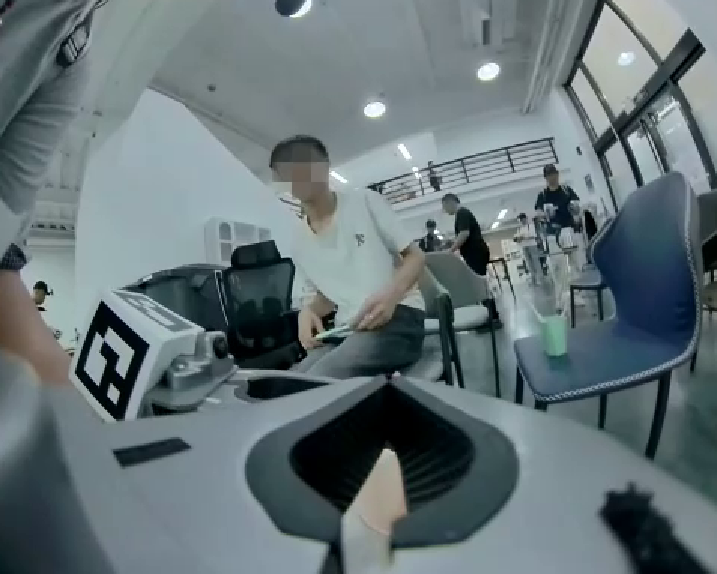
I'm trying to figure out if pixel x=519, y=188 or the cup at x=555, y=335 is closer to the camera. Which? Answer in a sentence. In the comparison between pixel x=519, y=188 and the cup at x=555, y=335, the closer to the camera is the cup at x=555, y=335.
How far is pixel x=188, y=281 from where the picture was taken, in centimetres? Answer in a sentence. Pixel x=188, y=281 sits 136.1 centimetres from the camera.
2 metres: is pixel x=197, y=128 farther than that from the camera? Yes.
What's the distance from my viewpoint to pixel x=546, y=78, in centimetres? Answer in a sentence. The camera sees pixel x=546, y=78 at a depth of 276.1 centimetres.
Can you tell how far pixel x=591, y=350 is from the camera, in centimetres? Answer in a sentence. Pixel x=591, y=350 is at a depth of 38.8 centimetres.
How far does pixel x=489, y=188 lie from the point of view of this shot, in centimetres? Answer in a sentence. Pixel x=489, y=188 sits 464.2 centimetres from the camera.
